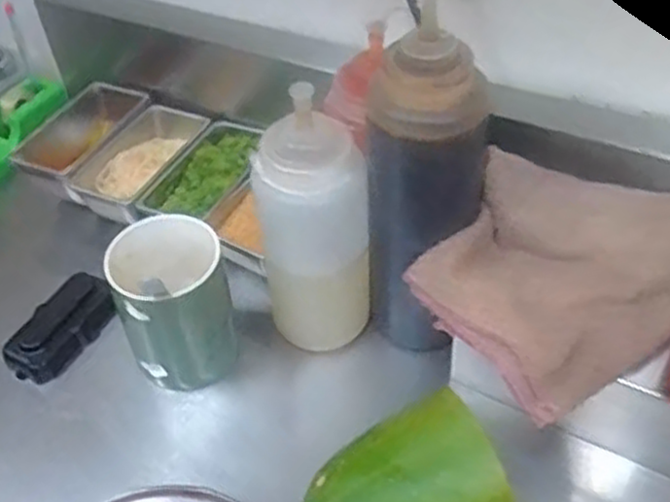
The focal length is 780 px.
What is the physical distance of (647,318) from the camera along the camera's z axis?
0.51 metres

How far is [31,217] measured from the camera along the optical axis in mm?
756

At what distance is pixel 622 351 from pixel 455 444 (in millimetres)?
134

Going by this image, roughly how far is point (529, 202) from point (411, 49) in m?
0.14

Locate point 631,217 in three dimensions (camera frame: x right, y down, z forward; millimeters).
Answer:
(204, -23, 544)

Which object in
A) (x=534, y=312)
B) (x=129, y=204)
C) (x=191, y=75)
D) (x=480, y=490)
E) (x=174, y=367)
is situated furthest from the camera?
(x=191, y=75)

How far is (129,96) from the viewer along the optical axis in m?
0.79

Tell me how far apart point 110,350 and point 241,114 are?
0.26 metres

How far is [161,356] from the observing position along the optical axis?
60.1cm

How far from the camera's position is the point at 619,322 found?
0.51 metres

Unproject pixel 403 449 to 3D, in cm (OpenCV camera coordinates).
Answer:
(4.1, 11.9, 46.6)

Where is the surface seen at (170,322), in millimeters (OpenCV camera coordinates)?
(-124, 54, 581)

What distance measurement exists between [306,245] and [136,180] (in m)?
0.24

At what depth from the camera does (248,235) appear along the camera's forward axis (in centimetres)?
66.5

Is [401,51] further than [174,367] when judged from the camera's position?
No

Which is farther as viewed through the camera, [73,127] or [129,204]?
[73,127]

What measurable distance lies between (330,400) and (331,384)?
13mm

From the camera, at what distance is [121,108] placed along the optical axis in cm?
79.7

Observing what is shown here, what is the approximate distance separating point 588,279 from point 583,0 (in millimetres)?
205

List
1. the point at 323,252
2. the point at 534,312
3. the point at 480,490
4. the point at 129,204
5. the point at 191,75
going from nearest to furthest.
the point at 480,490, the point at 534,312, the point at 323,252, the point at 129,204, the point at 191,75

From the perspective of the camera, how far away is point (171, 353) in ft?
1.97

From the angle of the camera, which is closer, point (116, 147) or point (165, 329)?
point (165, 329)

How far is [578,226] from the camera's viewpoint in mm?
542
